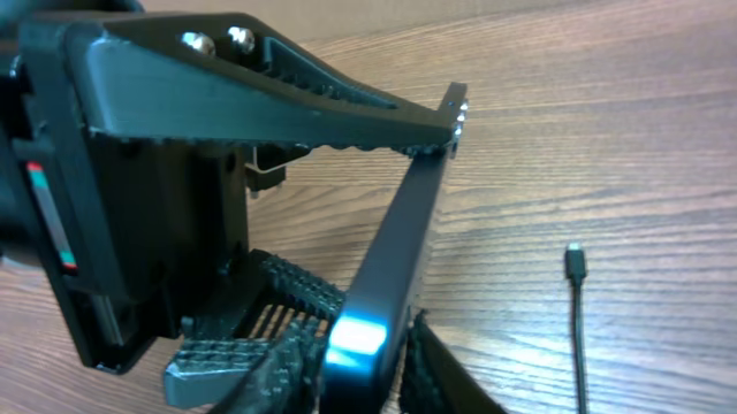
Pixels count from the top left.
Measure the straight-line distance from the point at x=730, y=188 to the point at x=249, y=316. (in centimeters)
32.5 cm.

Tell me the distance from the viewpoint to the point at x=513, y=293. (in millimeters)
262 mm.

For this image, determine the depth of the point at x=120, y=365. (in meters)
0.122 m.

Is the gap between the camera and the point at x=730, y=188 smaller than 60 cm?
Yes.

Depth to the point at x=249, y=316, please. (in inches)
5.7 in.

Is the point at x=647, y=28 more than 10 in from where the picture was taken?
Yes.

